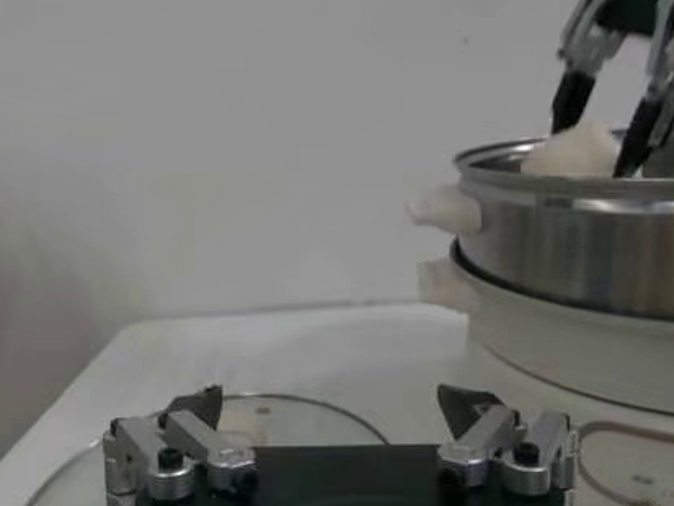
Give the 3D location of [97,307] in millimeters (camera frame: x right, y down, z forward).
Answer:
(-346, 79, 750)

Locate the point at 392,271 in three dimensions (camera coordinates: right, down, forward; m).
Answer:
(0.074, 0.026, 0.733)

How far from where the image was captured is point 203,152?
2.262ft

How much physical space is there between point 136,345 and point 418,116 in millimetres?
454

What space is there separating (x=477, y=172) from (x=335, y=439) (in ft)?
0.795

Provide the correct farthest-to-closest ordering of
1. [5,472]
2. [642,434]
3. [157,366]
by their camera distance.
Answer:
1. [157,366]
2. [5,472]
3. [642,434]

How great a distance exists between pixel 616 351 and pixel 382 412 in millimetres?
235

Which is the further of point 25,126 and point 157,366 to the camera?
point 25,126

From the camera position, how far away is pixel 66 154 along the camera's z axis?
2.265 feet

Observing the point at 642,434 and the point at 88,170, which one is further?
the point at 88,170

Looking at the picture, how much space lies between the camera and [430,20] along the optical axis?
643mm

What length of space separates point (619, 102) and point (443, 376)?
0.404m

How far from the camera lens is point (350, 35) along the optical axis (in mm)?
649

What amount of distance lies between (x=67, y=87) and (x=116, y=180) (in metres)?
0.129

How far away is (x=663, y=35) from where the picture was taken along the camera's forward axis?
1.050ft

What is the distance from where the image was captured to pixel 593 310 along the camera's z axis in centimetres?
30.0

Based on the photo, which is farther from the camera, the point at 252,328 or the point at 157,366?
the point at 252,328

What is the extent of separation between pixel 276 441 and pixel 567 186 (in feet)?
0.980

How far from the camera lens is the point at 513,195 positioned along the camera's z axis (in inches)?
12.87

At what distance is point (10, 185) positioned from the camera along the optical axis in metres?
0.701

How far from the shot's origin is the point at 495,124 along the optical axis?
26.67 inches

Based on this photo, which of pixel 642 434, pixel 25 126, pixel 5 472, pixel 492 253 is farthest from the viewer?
pixel 25 126

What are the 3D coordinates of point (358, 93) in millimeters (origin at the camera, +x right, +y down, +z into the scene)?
(25, -195, 668)
